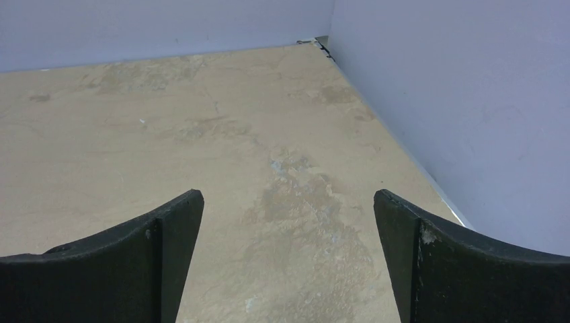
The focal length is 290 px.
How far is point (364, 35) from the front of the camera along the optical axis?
440mm

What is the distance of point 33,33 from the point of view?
39.1 centimetres

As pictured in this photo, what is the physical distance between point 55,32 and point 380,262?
1.666ft

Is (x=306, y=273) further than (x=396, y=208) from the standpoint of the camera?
Yes

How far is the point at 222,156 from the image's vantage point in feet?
1.039

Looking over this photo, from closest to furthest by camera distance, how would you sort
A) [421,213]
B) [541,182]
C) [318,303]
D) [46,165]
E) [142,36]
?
1. [421,213]
2. [318,303]
3. [541,182]
4. [46,165]
5. [142,36]

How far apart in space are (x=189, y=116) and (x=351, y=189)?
21.2 centimetres

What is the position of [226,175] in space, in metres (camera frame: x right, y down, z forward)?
(-0.066, 0.011, 0.300)

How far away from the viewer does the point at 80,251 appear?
0.233 ft

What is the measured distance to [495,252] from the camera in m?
0.070

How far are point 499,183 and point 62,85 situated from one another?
52.6 centimetres

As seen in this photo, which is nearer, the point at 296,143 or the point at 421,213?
the point at 421,213

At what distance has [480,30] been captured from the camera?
0.899 ft

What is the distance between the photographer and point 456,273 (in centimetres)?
7.6

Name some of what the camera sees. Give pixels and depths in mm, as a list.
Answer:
- wall [470,101]: 296 mm

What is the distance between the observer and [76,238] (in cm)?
24.1

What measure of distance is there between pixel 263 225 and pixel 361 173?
0.123 m

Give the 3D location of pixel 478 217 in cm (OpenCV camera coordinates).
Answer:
(20.1, 5.5, 30.7)
